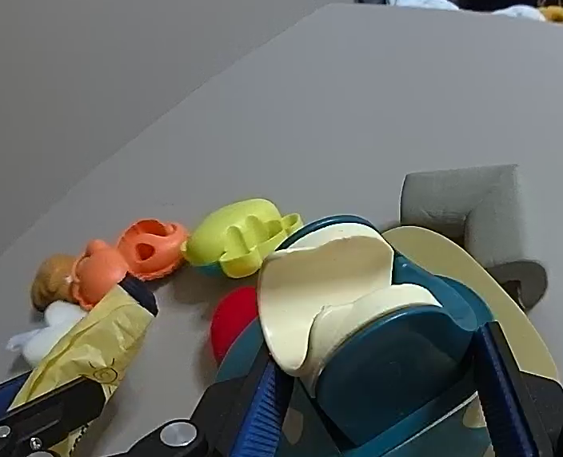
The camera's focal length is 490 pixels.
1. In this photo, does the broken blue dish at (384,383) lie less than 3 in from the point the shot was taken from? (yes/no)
no
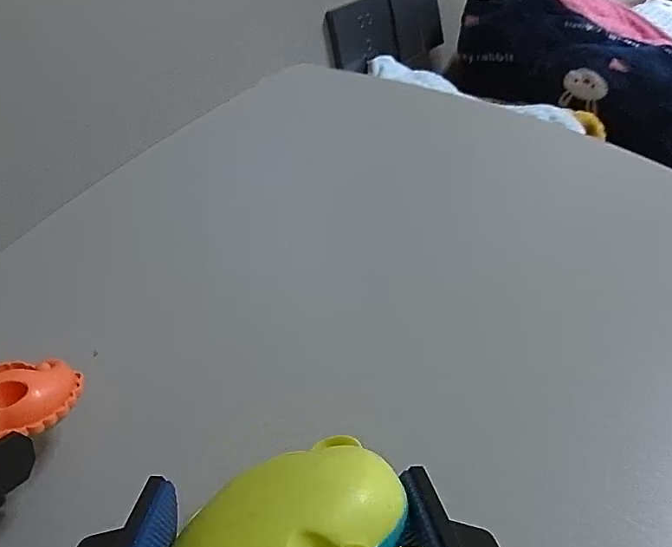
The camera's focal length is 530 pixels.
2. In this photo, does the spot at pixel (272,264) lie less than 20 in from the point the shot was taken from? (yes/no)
yes
